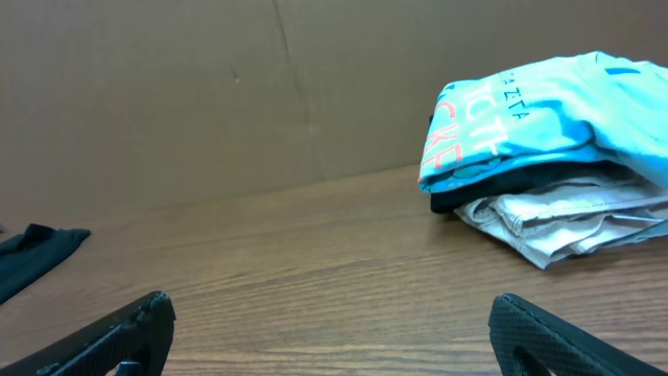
From where this photo was taken, how far away is the point at x=255, y=186?
a) 26.7 in
b) 18.9 in
=> a
From where this photo was taken, how far away is the point at x=382, y=255?
a) 10.2 in
b) 16.2 in
=> b
From where this photo was taken, how far away is the point at x=303, y=64?
a) 10.6 in
b) 21.7 in
=> b
From where this photo was taken, how far away is the point at x=543, y=229?
a) 24.3 in
b) 12.5 in
c) 47.2 in
d) 91.9 in
=> b
From where this photo was taken, how far away is the point at x=481, y=133?
a) 28.2 in
b) 13.8 in
=> b
From where this photo was taken, how far away is the point at x=379, y=287?
a) 14.3 in
b) 24.5 in
c) 8.3 in
=> a
I want to know how far the point at x=458, y=52 is from the camera.
a) 36.4 in
b) 20.6 in
=> b
